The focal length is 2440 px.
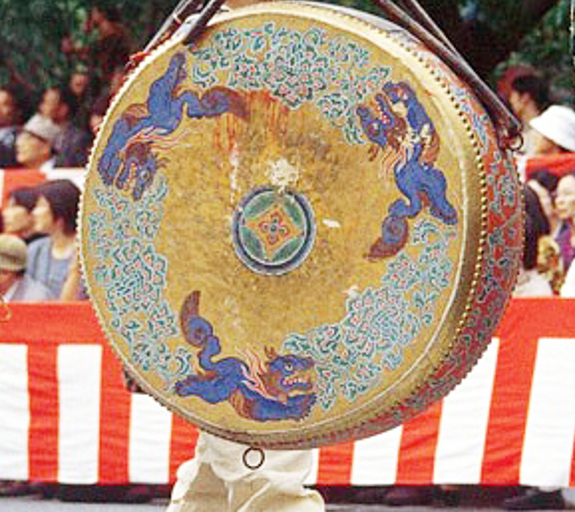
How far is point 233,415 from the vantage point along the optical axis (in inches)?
210

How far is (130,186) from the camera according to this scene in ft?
18.1

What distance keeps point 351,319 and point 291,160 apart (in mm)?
371

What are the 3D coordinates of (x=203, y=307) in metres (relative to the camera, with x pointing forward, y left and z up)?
(5.41, 0.19, -0.11)

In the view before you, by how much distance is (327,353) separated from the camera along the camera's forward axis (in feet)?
17.1

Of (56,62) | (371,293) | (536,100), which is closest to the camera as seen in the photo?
(371,293)

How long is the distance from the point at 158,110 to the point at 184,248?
0.31 meters

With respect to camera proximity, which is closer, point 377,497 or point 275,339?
point 275,339

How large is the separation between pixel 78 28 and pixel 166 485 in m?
7.10

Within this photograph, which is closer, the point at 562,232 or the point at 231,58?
the point at 231,58

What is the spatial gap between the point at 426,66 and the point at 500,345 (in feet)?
17.8

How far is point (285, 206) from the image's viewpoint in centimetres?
528

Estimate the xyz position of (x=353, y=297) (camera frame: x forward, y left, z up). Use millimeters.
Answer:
(5210, -140, -89)

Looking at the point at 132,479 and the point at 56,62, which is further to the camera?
the point at 56,62

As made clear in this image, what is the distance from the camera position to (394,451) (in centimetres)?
1057

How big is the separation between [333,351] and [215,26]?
0.78 m

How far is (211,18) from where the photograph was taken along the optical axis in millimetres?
5412

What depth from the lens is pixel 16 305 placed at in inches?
450

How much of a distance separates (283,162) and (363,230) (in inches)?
9.2

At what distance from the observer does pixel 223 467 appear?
258 inches

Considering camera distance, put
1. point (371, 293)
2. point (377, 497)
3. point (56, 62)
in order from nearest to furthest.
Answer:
point (371, 293)
point (377, 497)
point (56, 62)

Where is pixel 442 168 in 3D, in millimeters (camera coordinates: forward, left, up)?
(5085, -324, 183)

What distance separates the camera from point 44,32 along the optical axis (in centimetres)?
1764
